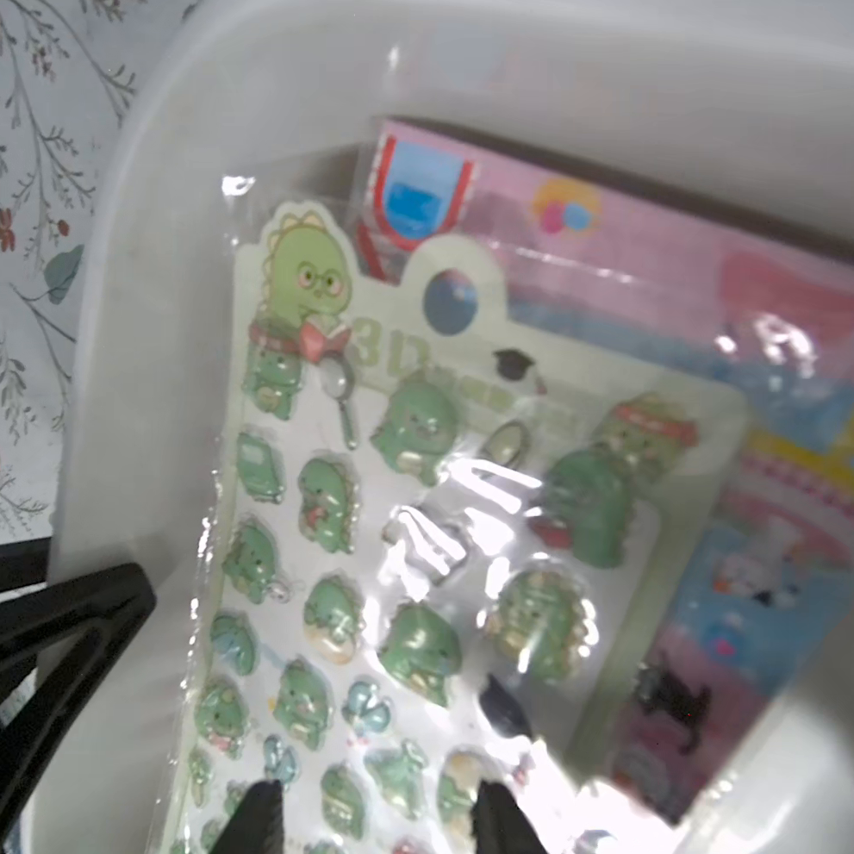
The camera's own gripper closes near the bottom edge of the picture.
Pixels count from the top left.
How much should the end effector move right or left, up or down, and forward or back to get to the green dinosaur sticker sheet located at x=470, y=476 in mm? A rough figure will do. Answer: 15 millimeters right, 42 millimeters up, 34 millimeters forward.
